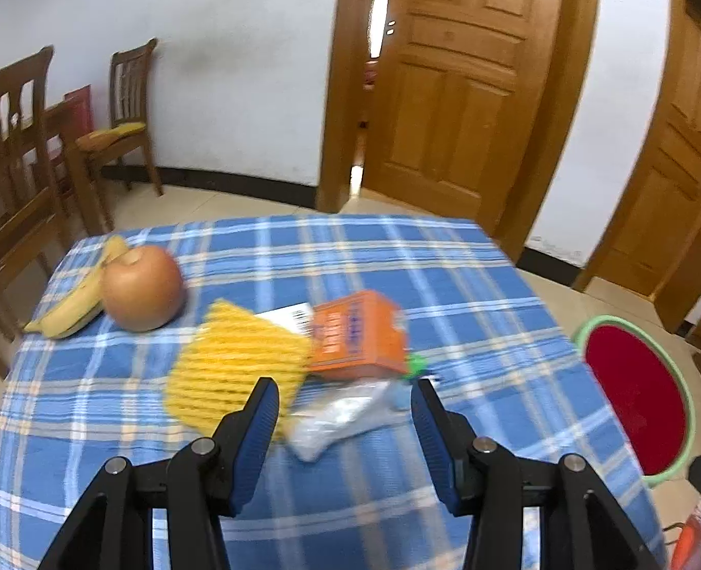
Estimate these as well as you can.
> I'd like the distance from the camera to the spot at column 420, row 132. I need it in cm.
Depth: 140.6 cm.
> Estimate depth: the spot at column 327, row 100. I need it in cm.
Its depth is about 113.2 cm.
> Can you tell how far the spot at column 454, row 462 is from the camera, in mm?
I'd estimate 69 mm.
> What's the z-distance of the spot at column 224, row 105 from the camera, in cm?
Close to 124.2 cm.
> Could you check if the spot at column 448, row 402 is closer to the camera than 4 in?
Nope.
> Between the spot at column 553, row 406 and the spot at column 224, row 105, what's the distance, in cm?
Just about 160.3 cm.
